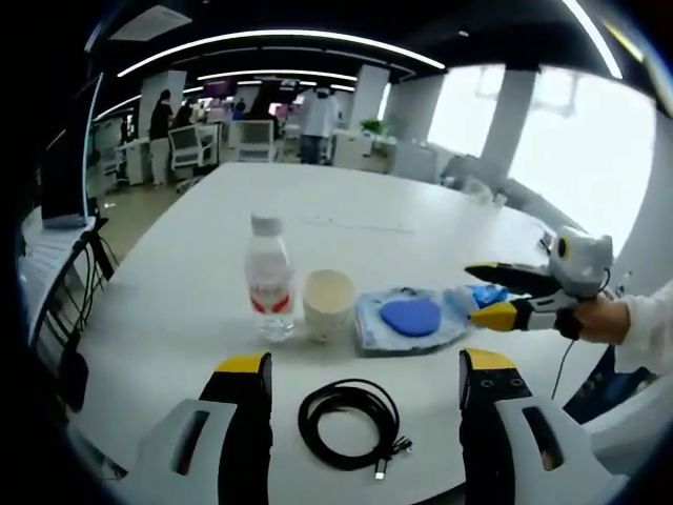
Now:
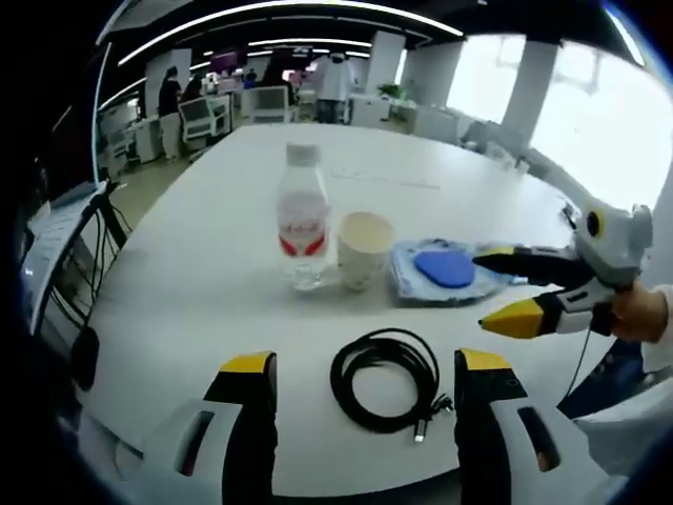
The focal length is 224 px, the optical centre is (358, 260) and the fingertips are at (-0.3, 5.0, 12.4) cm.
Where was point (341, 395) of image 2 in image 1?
[307, 436]
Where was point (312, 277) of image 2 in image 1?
[282, 328]
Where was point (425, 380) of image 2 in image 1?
[386, 424]
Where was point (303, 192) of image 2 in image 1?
[267, 258]
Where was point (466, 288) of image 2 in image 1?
[430, 336]
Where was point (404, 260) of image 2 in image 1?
[369, 311]
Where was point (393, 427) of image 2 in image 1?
[356, 466]
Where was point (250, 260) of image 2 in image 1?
[228, 305]
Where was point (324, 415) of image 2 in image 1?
[293, 451]
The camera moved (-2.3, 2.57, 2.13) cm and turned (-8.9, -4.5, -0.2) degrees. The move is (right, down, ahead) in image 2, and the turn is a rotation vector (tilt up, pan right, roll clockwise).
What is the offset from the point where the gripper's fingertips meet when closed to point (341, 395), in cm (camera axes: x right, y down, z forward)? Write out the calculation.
Same point in image 1: (307, 436)
Lens distortion: too large to triangulate
Depth by eye ≈ 18.6 cm
Right of the camera ≈ -1.6 cm
Down from the camera ≈ 13.0 cm
From the fingertips = (right, down, depth) − fingertips = (-1.6, 13.0, 18.6) − (-0.3, 5.0, 12.4) = (-1.3, 8.0, 6.2) cm
Between the fingers? no
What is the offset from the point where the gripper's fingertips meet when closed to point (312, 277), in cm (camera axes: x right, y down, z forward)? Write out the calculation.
Same point in image 1: (282, 328)
Lens distortion: too large to triangulate
Depth by eye ≈ 26.2 cm
Right of the camera = (x − centre x) × depth ÷ focal length = (312 − 358) × 26.2 ÷ 224 = -5.4 cm
Down from the camera = (y − centre y) × depth ÷ focal length = (277 − 260) × 26.2 ÷ 224 = 2.0 cm
From the fingertips = (right, down, depth) − fingertips = (-5.4, 2.0, 26.2) − (-0.3, 5.0, 12.4) = (-5.1, -3.0, 13.8) cm
Between the fingers? no
